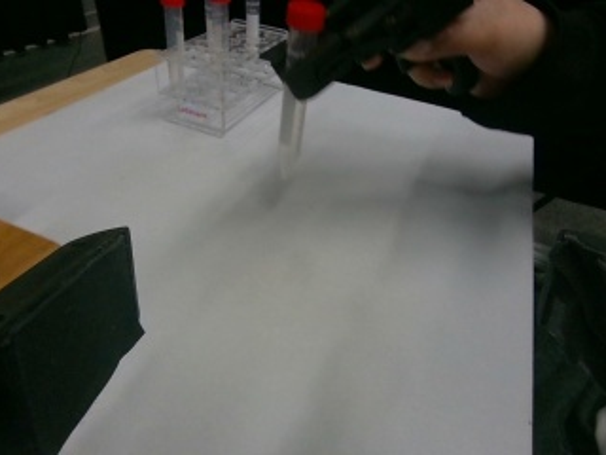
does the camera sit more than 80 cm from the point at column 220, row 105
a: Yes b: No
b
does the camera sit more than 20 cm from the tube @ column 294, row 105
a: Yes b: No
a
does the camera sit more than 36 cm from the point at column 154, row 109
a: No b: Yes
b
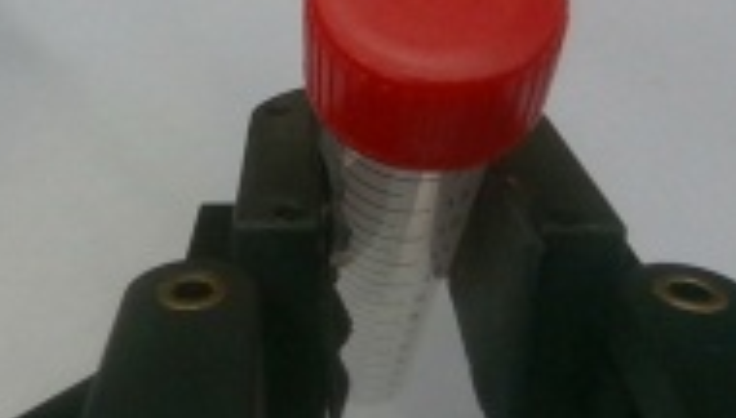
does the camera sit more than 10 cm from the point at column 52, row 118
a: Yes b: No
a
does the camera sit more than 13 cm from the tube @ column 400, row 272
a: No b: Yes
a
does the camera sit more than 40 cm from the point at column 156, row 9
a: No b: Yes
a
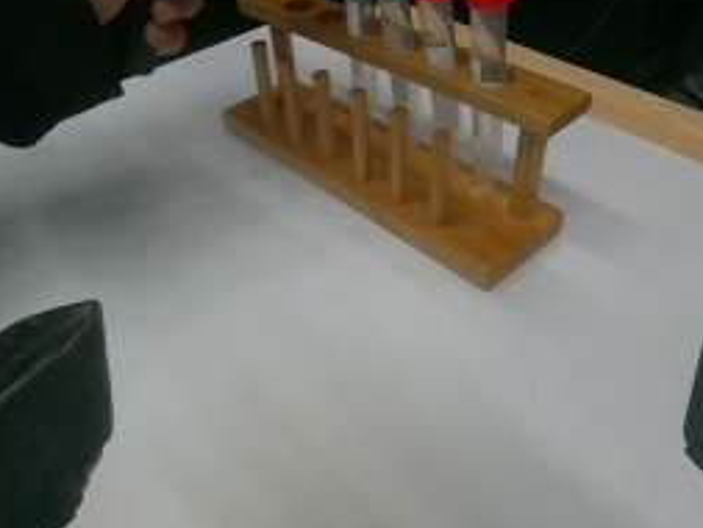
does the camera sit more than 60 cm from the rack @ column 401, row 168
a: No b: Yes
a
does the camera sit more than 10 cm from the point at column 43, row 451
a: Yes b: No
b
does the camera sit more than 50 cm from the point at column 420, row 37
a: No b: Yes
a
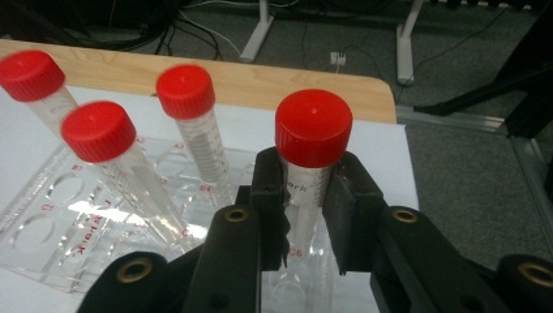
does the camera sit more than 50 cm from the point at column 368, row 111
a: Yes b: No
b
does the camera sit more than 90 cm from the point at column 463, row 13
a: No b: Yes
b
does the camera sit more than 300 cm from the point at column 188, row 30
a: Yes b: No
b
